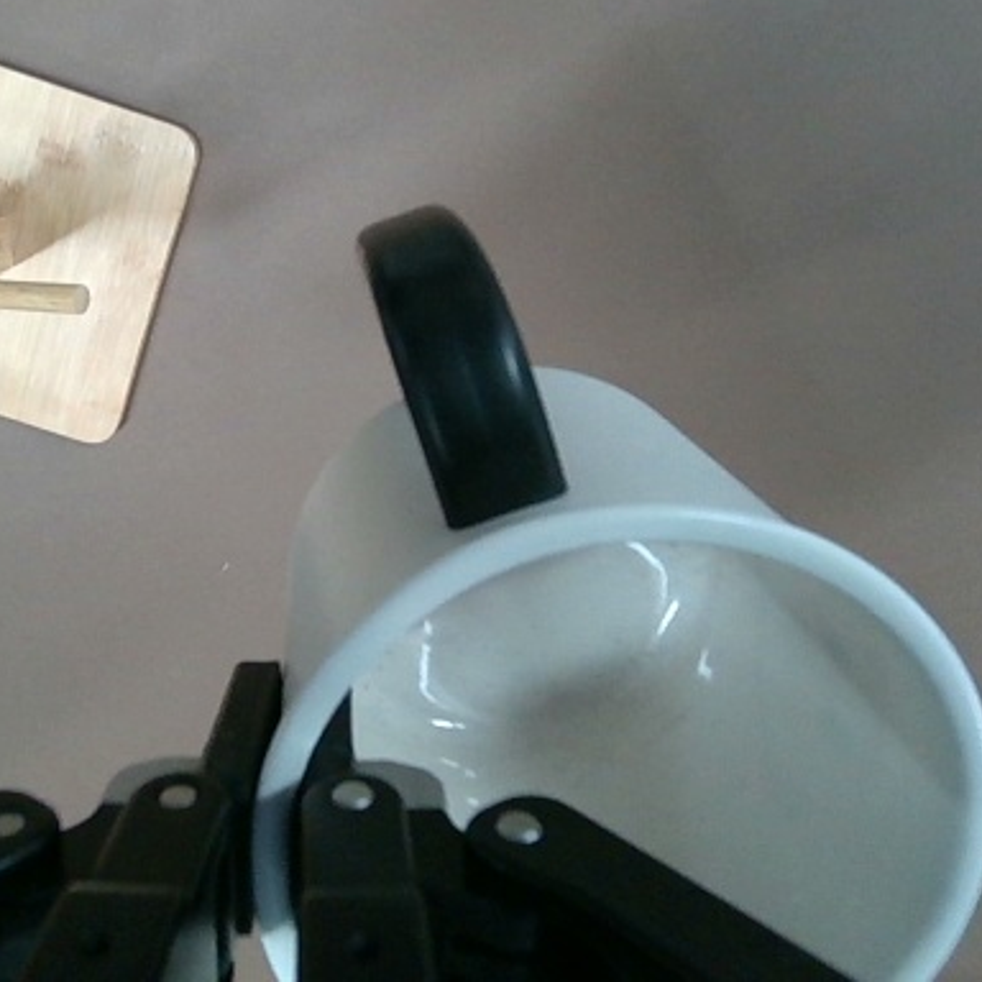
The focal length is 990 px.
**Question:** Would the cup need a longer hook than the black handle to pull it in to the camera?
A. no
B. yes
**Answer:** B

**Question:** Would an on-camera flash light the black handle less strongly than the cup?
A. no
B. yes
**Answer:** A

